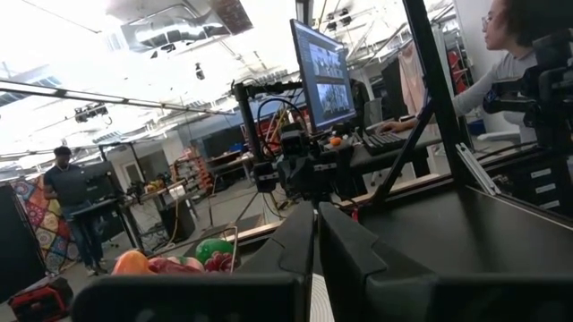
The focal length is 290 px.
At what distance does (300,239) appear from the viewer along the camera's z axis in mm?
74

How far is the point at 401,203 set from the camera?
0.560 metres

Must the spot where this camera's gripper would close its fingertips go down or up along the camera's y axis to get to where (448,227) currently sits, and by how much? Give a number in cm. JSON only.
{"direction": "down", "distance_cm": 7.8}

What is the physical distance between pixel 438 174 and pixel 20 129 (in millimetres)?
5033

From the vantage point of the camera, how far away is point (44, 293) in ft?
8.862

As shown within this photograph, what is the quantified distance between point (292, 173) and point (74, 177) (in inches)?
150.81

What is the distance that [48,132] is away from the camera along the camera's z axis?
3920 millimetres

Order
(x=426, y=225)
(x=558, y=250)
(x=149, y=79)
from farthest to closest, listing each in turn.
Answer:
(x=149, y=79) > (x=426, y=225) > (x=558, y=250)

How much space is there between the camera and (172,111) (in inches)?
170.28

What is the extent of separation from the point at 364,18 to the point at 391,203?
4.082 meters

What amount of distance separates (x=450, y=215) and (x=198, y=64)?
4.362 m

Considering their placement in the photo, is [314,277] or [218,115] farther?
[218,115]

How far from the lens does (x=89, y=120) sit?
4086 mm

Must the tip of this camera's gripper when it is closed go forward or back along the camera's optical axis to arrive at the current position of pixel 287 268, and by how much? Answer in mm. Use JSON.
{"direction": "back", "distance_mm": 50}

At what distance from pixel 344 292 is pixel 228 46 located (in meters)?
4.485

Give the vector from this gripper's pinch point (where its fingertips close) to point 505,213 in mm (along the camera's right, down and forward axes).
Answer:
(303, 53, 306)

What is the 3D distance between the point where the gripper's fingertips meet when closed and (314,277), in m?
0.361

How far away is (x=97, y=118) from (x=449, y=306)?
496.9 centimetres

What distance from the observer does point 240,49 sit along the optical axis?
413.2 centimetres

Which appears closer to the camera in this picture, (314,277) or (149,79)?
(314,277)

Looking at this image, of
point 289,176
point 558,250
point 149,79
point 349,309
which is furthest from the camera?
point 149,79

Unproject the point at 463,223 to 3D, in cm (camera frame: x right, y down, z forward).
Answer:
(26.2, 8.9, 43.2)

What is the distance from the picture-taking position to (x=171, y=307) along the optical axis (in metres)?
0.036

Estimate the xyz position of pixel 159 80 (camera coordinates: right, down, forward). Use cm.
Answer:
(-191.1, -122.5, 426.4)

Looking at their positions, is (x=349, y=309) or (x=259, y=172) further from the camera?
(x=259, y=172)

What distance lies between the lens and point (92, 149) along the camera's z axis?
3864 mm

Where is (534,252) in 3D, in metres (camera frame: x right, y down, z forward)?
(0.282, 0.102, 0.329)
